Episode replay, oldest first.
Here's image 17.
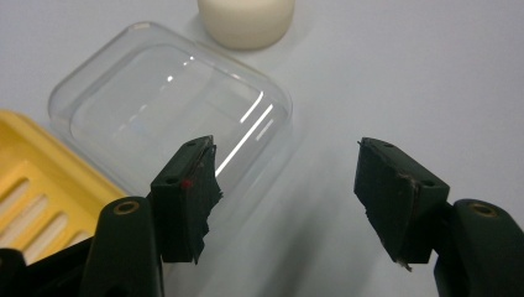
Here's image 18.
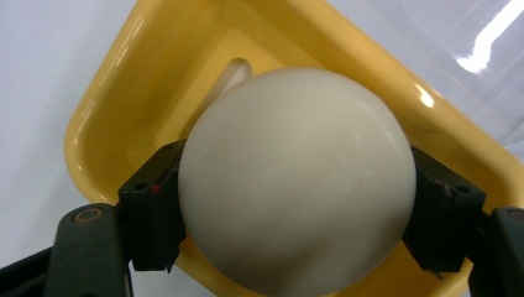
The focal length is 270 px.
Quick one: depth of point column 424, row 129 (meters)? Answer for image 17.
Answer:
Approximately 0.155 m.
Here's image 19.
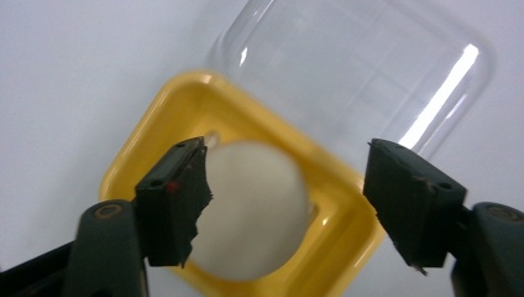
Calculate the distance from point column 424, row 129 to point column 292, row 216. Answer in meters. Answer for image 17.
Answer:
Approximately 0.093 m.
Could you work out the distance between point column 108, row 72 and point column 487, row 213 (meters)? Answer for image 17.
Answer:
Approximately 0.224 m.
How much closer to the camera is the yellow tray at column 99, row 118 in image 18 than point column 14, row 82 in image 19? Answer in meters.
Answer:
0.090 m.
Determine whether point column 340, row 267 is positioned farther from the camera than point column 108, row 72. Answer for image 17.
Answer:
No.
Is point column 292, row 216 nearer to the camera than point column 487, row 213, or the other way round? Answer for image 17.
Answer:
Point column 487, row 213.
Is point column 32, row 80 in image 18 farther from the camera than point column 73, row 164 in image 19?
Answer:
No.
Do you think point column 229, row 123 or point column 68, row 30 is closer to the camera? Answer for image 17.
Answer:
Point column 229, row 123.
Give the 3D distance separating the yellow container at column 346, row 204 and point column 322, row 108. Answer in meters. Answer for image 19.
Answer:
Approximately 0.059 m.
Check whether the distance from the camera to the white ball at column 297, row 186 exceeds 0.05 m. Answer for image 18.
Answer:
Yes.
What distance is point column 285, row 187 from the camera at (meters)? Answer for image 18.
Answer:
Approximately 0.069 m.
